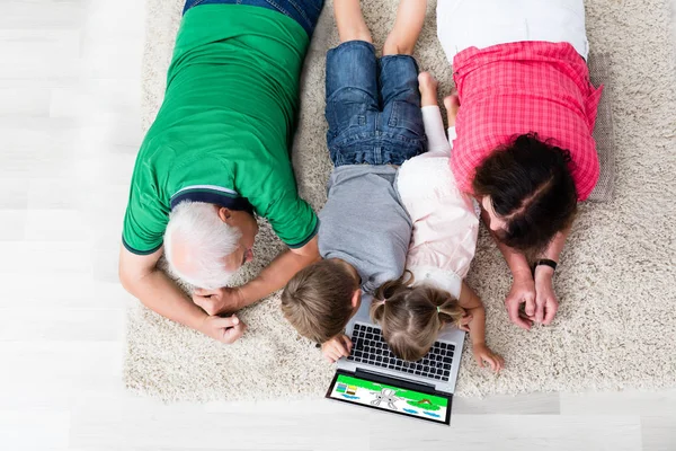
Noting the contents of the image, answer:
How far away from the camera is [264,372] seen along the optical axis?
1.23 metres

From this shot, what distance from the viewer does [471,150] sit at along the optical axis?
3.39 ft

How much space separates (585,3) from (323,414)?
45.8 inches

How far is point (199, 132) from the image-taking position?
3.47 ft

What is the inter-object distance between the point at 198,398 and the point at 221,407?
5cm

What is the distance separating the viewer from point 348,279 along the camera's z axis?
3.41 feet

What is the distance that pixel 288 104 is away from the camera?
1253mm

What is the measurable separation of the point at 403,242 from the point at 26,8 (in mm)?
1218

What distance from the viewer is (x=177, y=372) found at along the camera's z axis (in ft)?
4.09

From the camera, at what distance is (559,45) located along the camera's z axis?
1.06 meters

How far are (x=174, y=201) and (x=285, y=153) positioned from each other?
26 centimetres

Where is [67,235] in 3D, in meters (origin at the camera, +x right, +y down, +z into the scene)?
(-0.66, 0.02, 1.35)

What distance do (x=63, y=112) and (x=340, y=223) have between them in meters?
0.84

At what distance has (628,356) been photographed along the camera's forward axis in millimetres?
1182

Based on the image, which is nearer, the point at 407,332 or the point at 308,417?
the point at 407,332

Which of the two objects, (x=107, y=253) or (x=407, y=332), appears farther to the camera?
(x=107, y=253)

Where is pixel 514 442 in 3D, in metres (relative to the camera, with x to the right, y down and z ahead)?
(0.37, 0.46, 1.17)

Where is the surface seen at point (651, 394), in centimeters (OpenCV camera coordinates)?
(67, 36, 117)

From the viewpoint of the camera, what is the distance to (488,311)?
123 cm

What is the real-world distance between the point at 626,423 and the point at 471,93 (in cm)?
76
